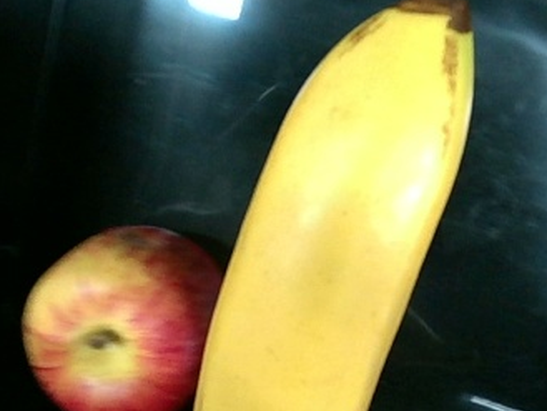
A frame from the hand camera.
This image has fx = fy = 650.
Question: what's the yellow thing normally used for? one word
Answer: Eating

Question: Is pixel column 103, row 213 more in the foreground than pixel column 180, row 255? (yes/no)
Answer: no

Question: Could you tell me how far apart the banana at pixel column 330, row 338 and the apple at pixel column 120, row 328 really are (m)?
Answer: 0.124

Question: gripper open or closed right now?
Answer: Can't tell, gripper isn't visible

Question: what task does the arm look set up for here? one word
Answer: Picking

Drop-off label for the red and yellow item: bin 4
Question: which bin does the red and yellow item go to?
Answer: Bin 4

